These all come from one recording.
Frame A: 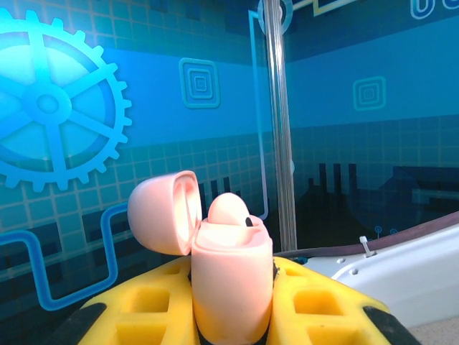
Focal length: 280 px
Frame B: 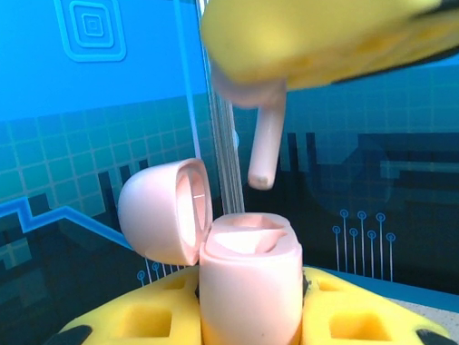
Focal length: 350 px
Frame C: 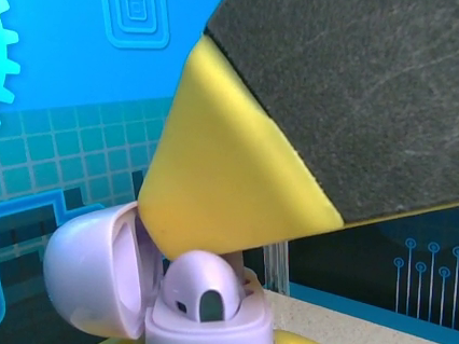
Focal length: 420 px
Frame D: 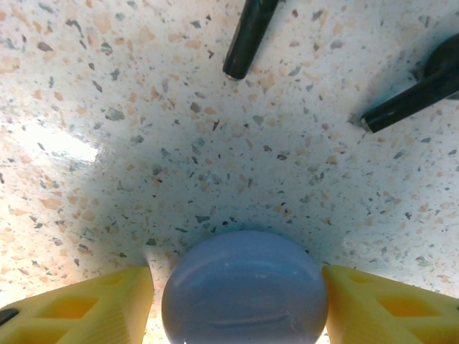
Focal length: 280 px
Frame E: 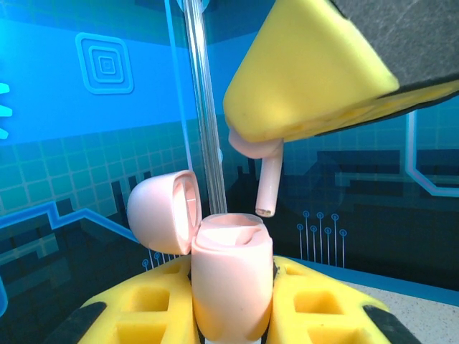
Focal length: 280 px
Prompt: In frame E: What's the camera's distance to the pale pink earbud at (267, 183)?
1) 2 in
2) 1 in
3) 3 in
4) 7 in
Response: 3)

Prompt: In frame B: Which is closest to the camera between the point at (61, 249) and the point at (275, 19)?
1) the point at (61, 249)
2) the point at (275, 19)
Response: 2)

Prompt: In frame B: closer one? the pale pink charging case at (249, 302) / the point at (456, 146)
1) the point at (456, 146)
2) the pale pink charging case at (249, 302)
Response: 2)

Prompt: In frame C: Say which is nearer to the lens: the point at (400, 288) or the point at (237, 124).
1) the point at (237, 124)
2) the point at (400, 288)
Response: 1)

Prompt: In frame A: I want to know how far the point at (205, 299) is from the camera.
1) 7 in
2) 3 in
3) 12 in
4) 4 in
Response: 2)

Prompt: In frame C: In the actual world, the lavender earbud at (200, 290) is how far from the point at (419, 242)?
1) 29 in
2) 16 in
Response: 1)

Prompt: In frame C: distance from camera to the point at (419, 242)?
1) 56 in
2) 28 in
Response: 2)

